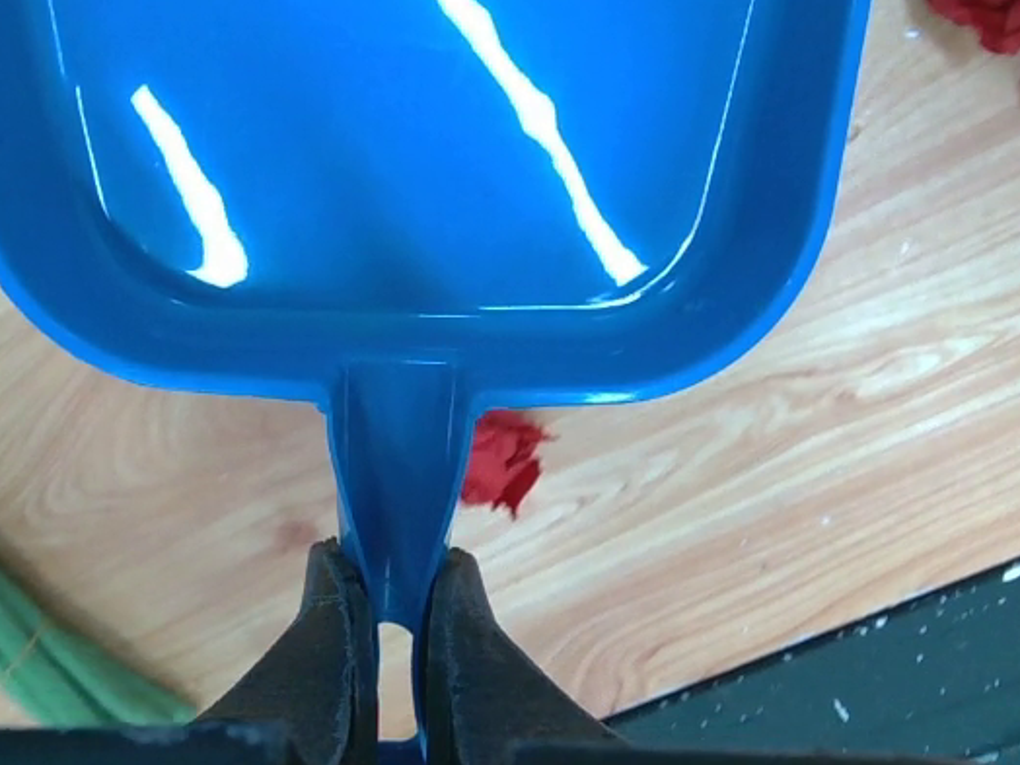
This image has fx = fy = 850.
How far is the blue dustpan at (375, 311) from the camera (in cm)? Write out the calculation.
Real size: about 10.5 cm
Edge pixels: (24, 311), (783, 311)
Apparent size = 783 - 24 = 759 px
Depth = focal length * real size / apparent size = 850 * 10.5 / 759 = 11.8 cm
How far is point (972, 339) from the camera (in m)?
0.247
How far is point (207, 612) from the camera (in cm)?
32.1
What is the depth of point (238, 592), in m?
0.315
